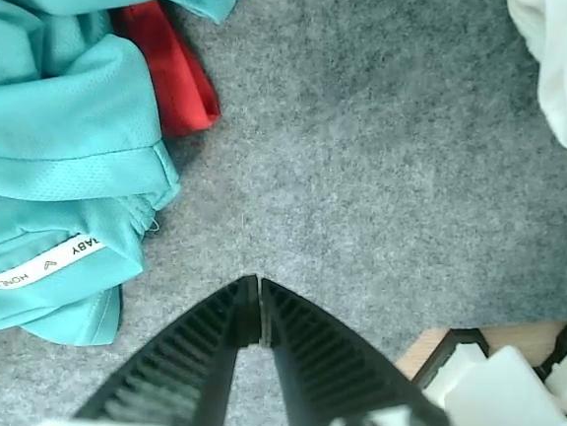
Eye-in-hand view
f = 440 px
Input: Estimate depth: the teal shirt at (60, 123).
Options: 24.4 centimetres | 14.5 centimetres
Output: 14.5 centimetres
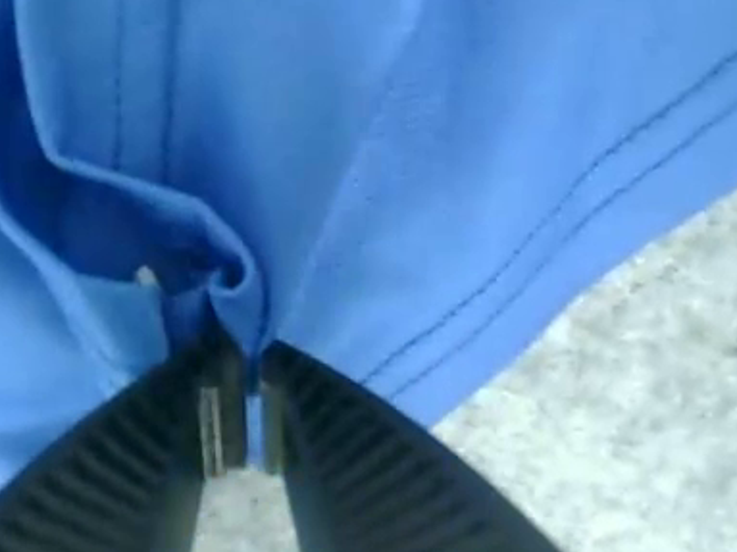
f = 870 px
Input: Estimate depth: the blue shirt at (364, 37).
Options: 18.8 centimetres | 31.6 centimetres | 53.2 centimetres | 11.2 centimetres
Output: 11.2 centimetres
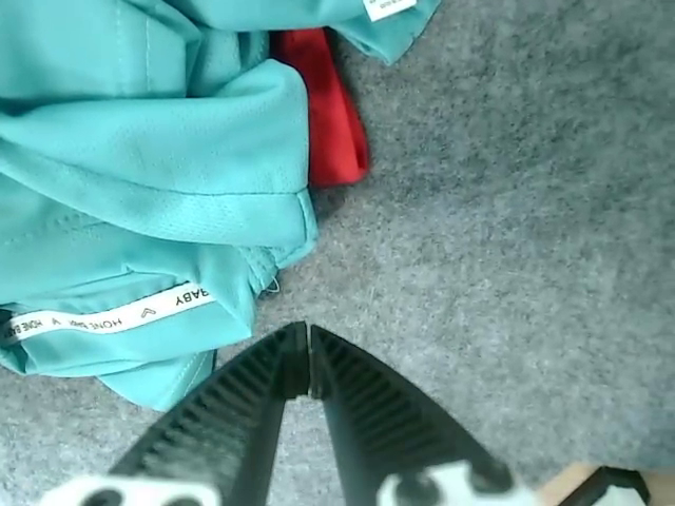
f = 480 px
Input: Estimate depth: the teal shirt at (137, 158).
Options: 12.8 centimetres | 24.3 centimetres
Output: 12.8 centimetres
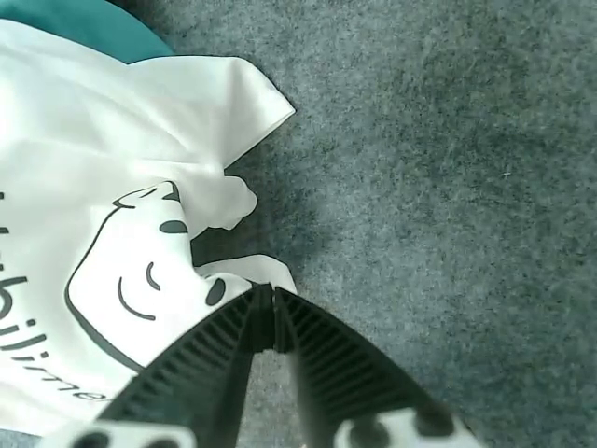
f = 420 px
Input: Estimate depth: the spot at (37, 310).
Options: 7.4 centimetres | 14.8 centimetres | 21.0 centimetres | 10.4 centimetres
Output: 14.8 centimetres
